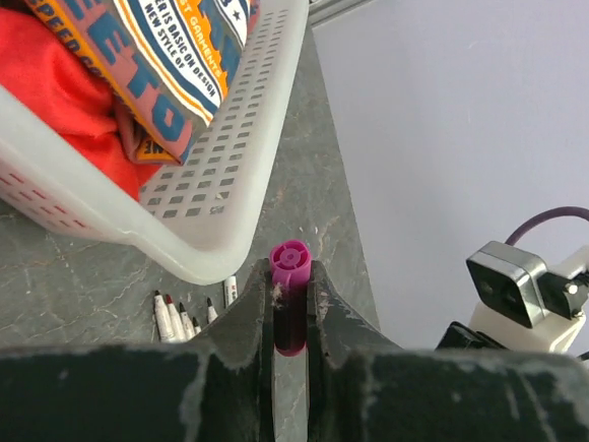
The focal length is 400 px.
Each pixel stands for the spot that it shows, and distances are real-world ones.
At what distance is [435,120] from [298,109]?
0.831ft

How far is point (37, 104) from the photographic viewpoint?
0.152 meters

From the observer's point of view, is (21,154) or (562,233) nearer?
(21,154)

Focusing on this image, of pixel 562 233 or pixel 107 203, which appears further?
pixel 562 233

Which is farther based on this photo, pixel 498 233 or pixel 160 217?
pixel 498 233

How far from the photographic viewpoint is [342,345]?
0.243 ft

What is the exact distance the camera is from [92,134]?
0.588 feet

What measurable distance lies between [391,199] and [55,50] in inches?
24.35

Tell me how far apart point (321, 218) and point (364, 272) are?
0.564ft

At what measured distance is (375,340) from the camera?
0.077 m

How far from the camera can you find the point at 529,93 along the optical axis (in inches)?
24.00

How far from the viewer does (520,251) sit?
231mm

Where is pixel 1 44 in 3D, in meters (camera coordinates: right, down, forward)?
(-0.106, -0.064, 0.143)

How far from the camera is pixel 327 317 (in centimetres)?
9.1

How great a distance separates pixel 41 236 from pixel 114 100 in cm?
8.6

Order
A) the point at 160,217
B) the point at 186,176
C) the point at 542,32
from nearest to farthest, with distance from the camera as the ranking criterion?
the point at 160,217, the point at 186,176, the point at 542,32

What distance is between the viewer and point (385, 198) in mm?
717

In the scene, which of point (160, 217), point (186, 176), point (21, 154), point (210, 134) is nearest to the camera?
point (21, 154)

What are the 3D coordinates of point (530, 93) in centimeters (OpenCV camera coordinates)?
(37.0, -19.9, 60.9)

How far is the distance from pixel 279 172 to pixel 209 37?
0.252 m

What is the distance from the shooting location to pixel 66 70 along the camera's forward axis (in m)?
0.163

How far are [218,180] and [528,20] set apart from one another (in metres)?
0.630

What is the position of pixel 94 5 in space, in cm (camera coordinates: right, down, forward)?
(-8.6, -9.2, 16.8)
